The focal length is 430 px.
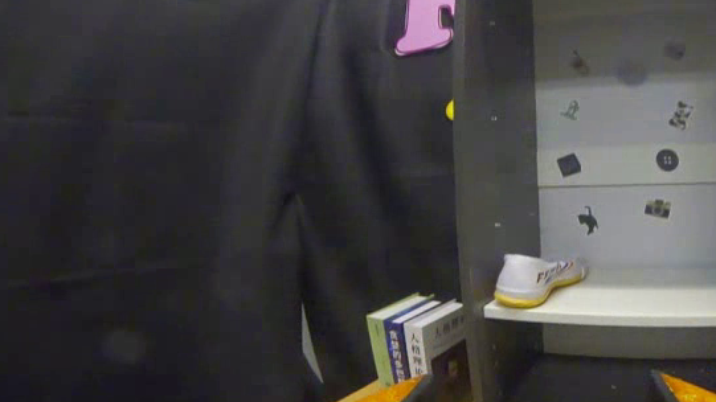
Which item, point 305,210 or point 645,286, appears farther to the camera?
point 305,210

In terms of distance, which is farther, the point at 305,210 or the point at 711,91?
the point at 305,210

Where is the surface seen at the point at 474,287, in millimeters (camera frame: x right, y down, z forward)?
(128, 113, 469)

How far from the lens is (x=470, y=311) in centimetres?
47.4

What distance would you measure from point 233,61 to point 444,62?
0.565 metres

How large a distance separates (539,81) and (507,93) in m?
0.163

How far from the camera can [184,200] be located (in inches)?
37.97

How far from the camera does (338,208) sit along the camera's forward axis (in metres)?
1.067

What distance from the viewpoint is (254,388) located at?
3.188ft

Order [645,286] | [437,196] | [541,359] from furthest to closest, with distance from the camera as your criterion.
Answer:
1. [437,196]
2. [541,359]
3. [645,286]

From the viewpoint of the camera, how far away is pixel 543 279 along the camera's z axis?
0.455 meters

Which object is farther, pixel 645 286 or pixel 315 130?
pixel 315 130

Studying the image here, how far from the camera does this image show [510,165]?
579mm

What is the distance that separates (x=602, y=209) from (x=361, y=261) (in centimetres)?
58.4

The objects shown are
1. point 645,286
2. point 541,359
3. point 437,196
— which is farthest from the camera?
point 437,196

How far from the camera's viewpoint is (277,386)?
1.004 m

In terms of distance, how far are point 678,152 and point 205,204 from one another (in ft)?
3.233

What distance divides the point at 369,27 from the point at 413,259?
68.7 centimetres

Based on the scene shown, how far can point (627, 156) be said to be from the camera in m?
0.586

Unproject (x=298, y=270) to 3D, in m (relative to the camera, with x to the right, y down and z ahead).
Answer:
(-0.163, 0.197, 1.112)

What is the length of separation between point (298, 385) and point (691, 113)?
1.122 meters

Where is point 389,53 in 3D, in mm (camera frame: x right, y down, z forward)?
(52, -409, 1019)

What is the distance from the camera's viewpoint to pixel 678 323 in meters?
0.333
